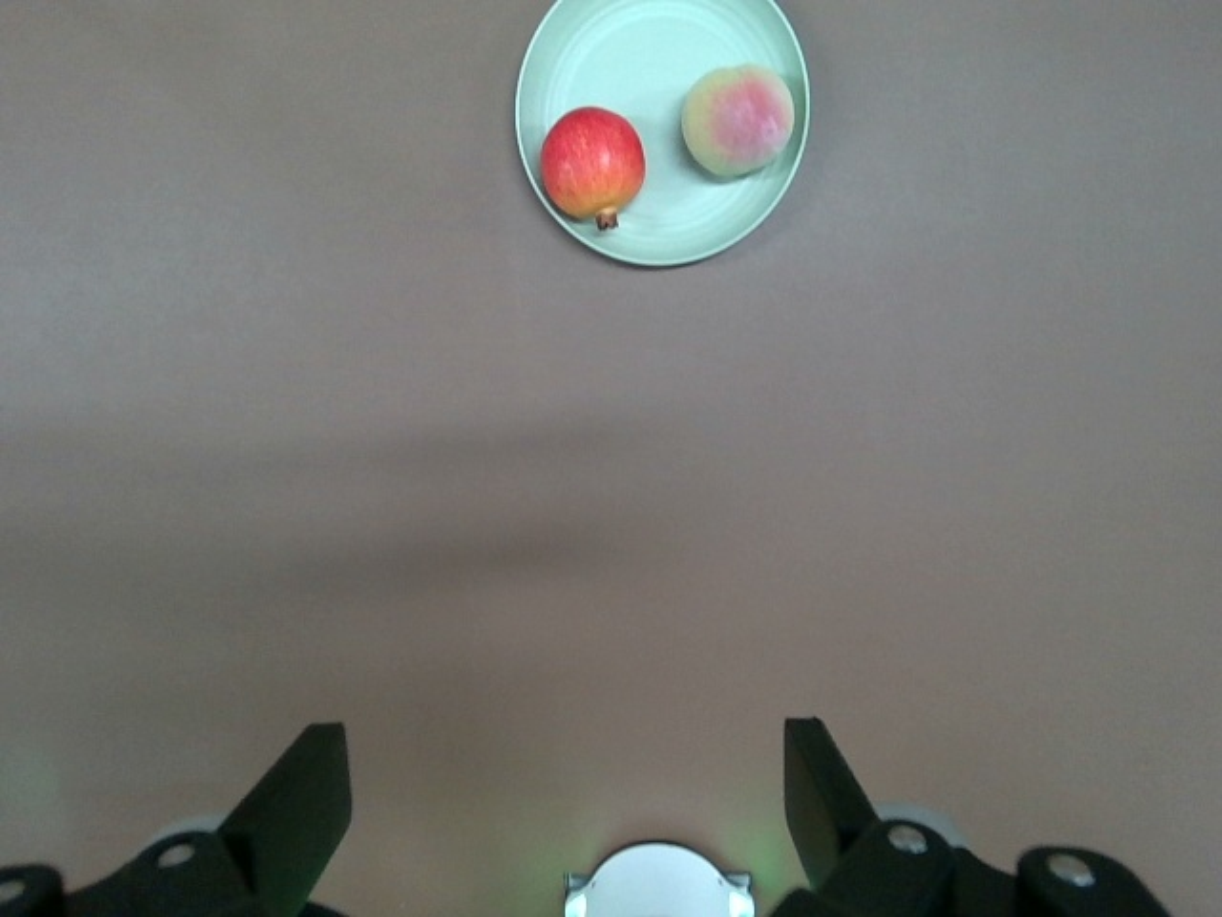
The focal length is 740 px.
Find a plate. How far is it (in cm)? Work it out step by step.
Position in the image: (631, 58)
Endpoints: (518, 132), (806, 132)
Apparent size = 806 - 518 = 288 px
Physical size ~ 22.2 cm
Depth = focal length * physical size / apparent size = 740 * 22.2 / 288 = 57.0 cm
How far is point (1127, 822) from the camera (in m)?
0.685
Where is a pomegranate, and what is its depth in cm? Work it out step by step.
Position in the image: (592, 157)
Endpoints: (567, 214), (616, 115)
Apparent size = sqrt((616 - 567)**2 + (214 - 115)**2) = 110 px
Physical size ~ 7.9 cm
Depth = focal length * physical size / apparent size = 740 * 7.9 / 110 = 53.1 cm
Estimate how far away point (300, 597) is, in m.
0.690
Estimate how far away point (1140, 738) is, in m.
0.666
